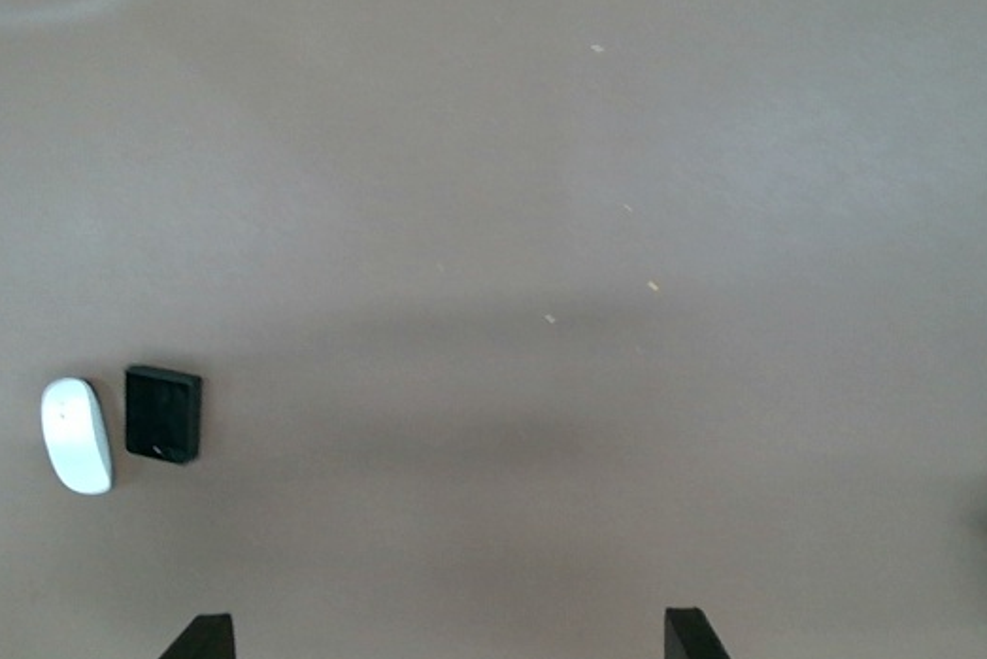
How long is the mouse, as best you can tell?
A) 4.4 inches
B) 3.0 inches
A

